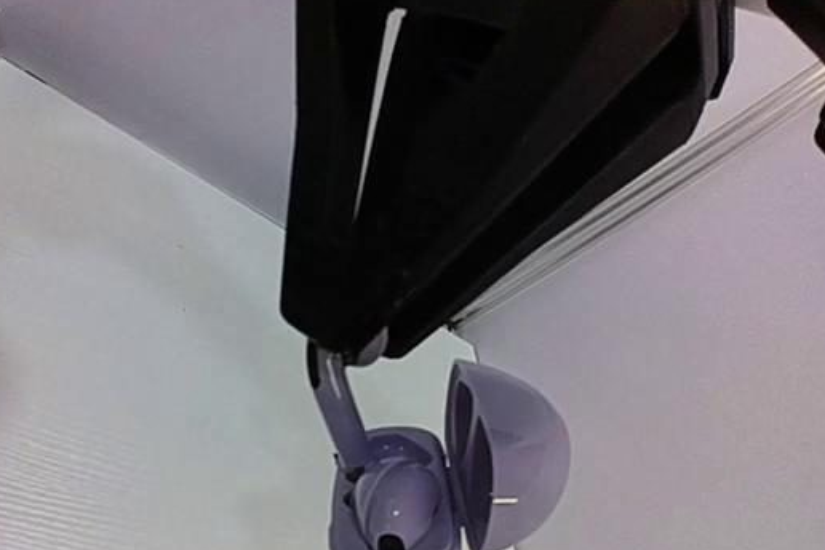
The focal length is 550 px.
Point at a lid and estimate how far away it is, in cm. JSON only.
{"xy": [509, 448], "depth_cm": 8.3}
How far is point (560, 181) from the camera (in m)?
0.089
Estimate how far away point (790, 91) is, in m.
0.532
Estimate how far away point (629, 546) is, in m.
0.516
